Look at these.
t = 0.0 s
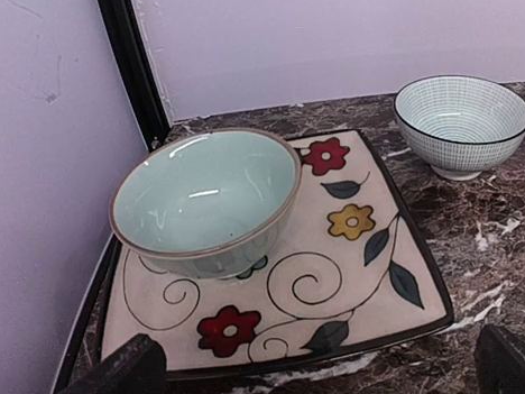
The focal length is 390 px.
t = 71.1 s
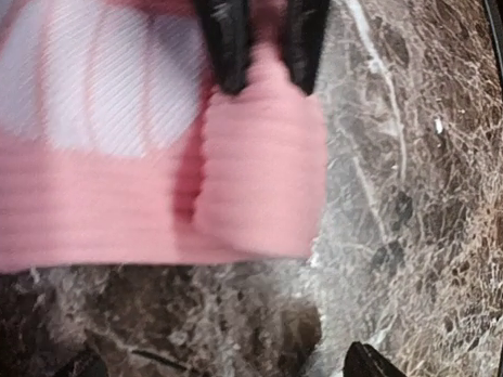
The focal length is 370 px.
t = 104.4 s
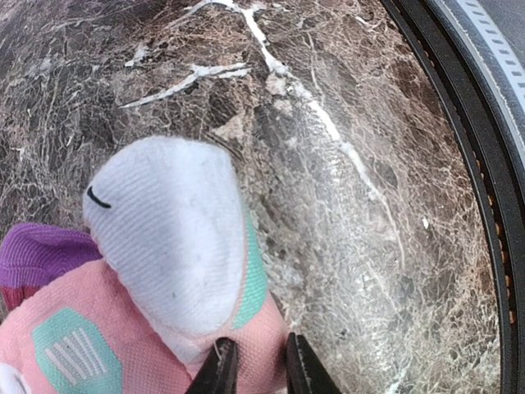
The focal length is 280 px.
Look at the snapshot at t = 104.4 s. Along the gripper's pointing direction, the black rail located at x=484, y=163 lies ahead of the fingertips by 3in.
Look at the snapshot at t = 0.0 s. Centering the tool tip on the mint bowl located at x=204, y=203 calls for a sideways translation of 3in to the left.
